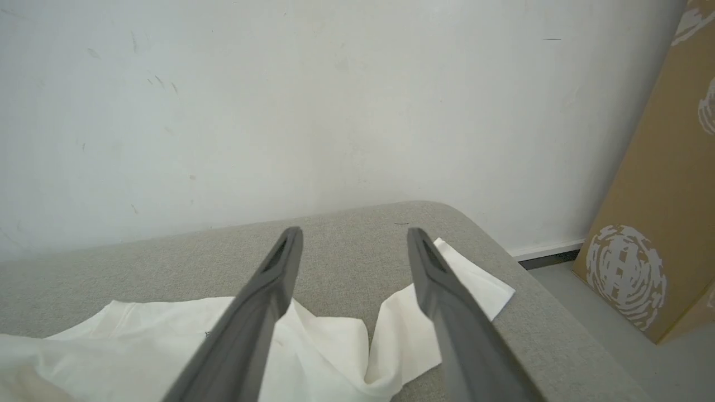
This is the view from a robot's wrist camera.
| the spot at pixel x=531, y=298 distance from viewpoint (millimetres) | 280 |
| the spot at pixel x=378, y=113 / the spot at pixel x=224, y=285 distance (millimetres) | 358 |
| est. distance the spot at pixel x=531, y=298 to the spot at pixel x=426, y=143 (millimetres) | 329 |
